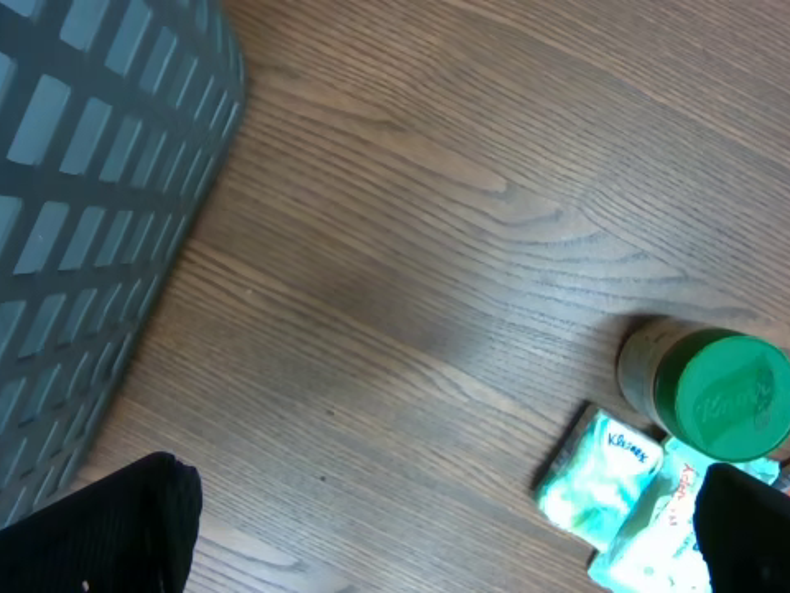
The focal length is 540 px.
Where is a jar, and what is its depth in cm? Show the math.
Pixel: (708, 379)
Endpoints: (681, 440), (735, 332)
Size in the image = √((735 - 681)² + (440 - 332)²) = 121 px
Actual size ≈ 6.0 cm
Depth = focal length × actual size / size in the image = 540 × 6.0 / 121 = 26.8 cm
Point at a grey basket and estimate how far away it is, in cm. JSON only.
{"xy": [79, 93], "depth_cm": 16.2}
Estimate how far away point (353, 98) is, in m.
0.334
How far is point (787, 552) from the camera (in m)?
0.072
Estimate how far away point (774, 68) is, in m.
0.339
